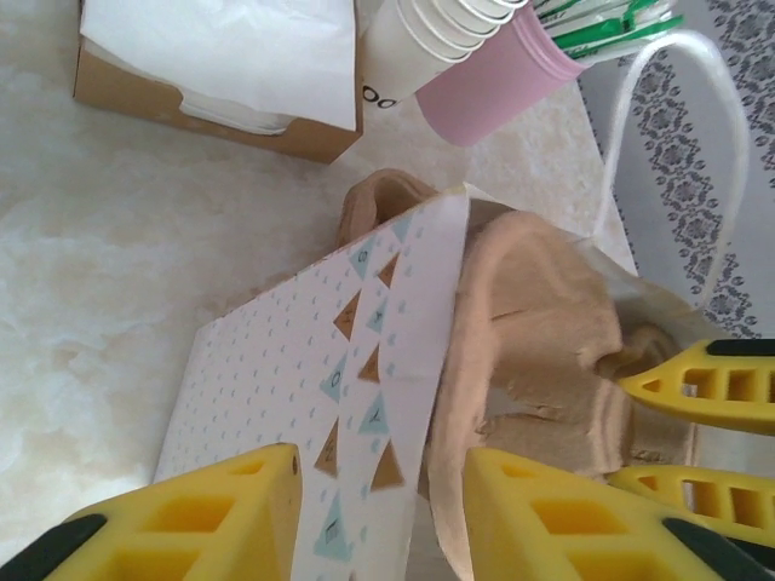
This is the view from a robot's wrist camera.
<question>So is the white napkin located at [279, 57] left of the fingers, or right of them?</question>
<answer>left</answer>
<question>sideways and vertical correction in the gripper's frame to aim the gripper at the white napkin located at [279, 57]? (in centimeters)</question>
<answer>Move 8.4 centimeters left and 7.6 centimeters up.</answer>
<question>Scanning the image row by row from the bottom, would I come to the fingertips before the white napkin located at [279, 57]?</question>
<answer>Yes.</answer>
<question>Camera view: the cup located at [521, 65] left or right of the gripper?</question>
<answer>The answer is right.</answer>
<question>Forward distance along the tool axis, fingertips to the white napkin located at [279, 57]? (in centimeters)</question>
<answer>Around 35.5 centimeters forward.</answer>
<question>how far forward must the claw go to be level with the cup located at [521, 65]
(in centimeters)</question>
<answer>41.8 centimeters more.</answer>
